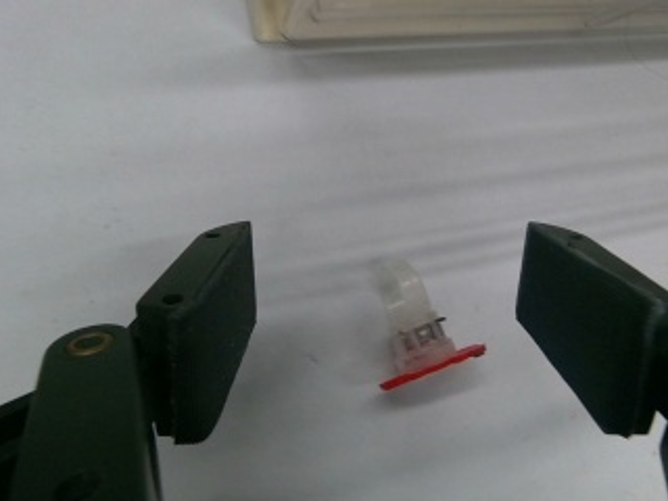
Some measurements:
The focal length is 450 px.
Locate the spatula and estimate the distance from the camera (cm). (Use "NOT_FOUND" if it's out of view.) NOT_FOUND
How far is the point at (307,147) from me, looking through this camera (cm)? The point at (307,147) is at a depth of 15.0 centimeters.
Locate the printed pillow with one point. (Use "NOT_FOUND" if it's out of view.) NOT_FOUND
